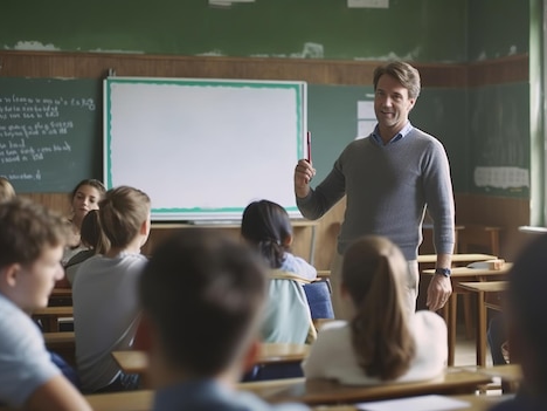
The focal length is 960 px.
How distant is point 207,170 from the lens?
718 centimetres

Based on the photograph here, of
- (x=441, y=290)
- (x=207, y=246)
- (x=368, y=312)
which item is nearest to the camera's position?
(x=207, y=246)

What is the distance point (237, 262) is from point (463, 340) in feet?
19.9

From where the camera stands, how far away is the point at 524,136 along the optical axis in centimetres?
711

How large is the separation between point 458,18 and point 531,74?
1.06 meters

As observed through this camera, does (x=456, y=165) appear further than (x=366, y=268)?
Yes

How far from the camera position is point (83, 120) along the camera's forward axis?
6933mm

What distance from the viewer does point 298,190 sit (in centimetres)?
402

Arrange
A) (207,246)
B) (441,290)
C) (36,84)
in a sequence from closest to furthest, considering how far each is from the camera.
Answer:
(207,246)
(441,290)
(36,84)

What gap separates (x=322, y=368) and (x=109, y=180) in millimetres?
4783

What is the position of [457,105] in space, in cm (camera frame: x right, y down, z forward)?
(152, -82, 786)

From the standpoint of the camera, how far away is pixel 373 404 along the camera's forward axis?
7.15 feet

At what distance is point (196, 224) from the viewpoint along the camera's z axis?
7.10 m

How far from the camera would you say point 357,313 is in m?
2.41

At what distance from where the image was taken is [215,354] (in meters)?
1.24

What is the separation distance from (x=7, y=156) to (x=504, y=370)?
16.3ft

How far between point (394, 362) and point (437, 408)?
0.23 metres

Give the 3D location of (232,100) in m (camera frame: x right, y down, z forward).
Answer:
(-0.31, -0.79, 7.21)

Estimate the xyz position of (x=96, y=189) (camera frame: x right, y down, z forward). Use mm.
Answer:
(-975, -90, 5286)

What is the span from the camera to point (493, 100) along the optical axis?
24.7ft

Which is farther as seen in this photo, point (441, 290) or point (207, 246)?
point (441, 290)

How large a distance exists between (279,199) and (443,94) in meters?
1.66

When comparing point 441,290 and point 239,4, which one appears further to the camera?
point 239,4
